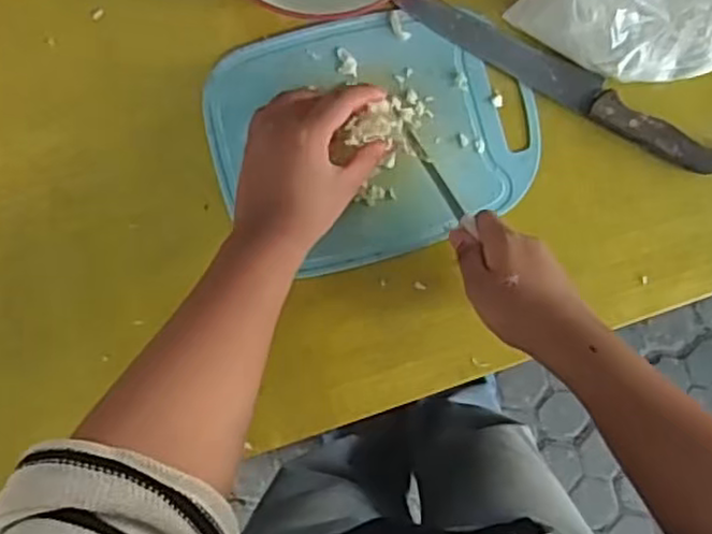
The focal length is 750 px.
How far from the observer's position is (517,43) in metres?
0.580

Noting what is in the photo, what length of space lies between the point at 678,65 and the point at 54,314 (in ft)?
1.661

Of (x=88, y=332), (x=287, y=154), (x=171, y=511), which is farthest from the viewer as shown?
(x=88, y=332)

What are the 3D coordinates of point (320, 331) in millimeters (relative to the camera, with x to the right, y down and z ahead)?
(-27, 49, 579)

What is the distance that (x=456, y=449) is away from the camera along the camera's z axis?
0.893 metres

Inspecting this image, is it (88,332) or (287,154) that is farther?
(88,332)

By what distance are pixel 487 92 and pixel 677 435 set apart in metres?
0.296

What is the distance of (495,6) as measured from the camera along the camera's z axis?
1.925ft

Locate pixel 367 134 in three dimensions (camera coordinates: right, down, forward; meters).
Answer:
(0.009, -0.097, 0.549)

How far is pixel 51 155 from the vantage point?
571mm

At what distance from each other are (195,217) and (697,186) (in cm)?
39.3

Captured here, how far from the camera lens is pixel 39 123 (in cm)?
57.2

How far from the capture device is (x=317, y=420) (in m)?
0.580

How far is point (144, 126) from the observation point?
578mm

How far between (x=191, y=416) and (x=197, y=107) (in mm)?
254

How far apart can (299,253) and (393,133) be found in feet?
0.385

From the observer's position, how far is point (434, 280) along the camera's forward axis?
577 millimetres

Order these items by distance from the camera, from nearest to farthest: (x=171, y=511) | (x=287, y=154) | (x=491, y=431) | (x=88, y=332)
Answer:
(x=171, y=511) → (x=287, y=154) → (x=88, y=332) → (x=491, y=431)

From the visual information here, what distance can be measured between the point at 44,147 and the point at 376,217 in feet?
0.826

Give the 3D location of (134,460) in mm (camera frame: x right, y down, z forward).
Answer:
(-102, 90, 359)

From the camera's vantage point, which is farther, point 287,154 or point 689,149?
point 689,149

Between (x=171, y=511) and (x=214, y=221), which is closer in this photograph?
(x=171, y=511)

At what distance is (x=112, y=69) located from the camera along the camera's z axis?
577mm
